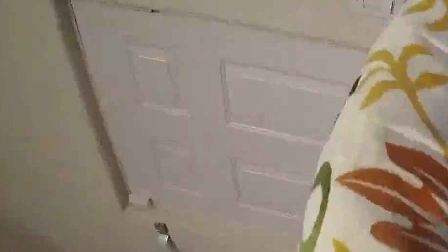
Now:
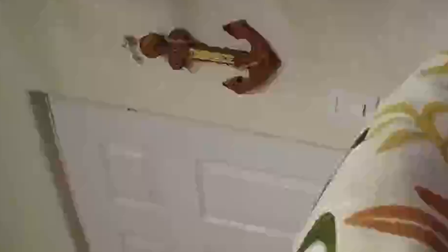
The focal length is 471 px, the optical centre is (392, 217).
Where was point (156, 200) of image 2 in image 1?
[181, 106]
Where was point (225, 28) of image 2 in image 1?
out of view
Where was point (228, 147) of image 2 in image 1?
[253, 48]
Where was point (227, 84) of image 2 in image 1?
out of view
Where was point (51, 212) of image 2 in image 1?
[78, 120]
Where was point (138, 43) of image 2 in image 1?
out of view
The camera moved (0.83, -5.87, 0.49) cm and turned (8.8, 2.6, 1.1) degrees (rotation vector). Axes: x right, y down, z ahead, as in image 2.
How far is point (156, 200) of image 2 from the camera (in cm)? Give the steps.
In image 1: (181, 106)
Lens distortion: too large to triangulate
Depth ≈ 135.3 cm
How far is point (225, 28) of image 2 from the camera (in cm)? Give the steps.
In image 1: out of view, so can't triangulate
Depth ≈ 97.3 cm
